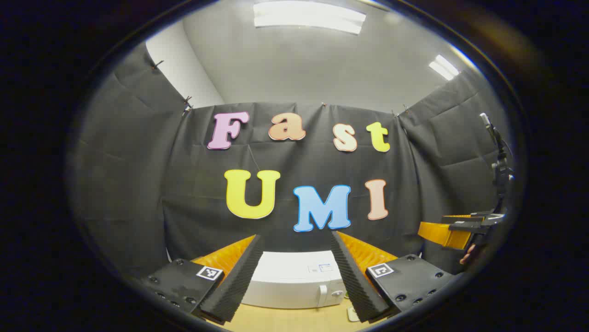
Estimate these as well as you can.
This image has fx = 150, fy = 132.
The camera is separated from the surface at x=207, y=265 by 7 cm.
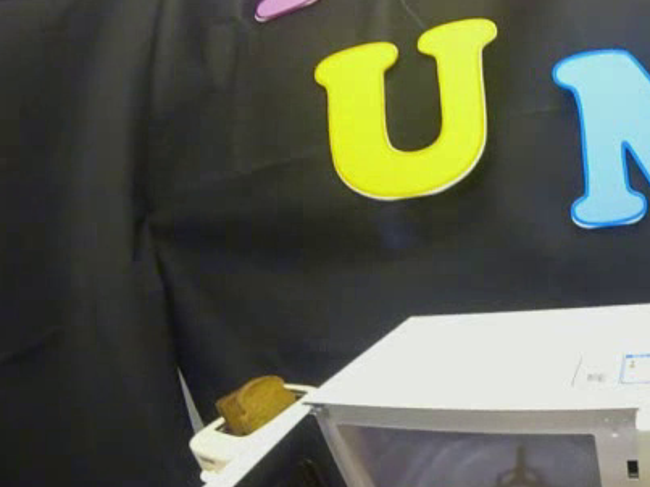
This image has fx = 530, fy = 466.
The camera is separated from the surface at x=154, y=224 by 107 cm.
